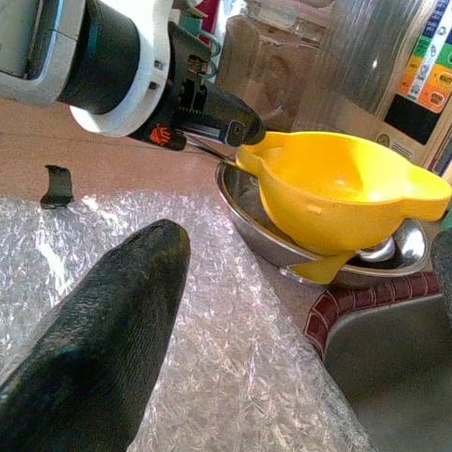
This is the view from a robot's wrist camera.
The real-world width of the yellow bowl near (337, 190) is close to 12.0cm.
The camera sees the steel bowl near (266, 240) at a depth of 22.2cm.
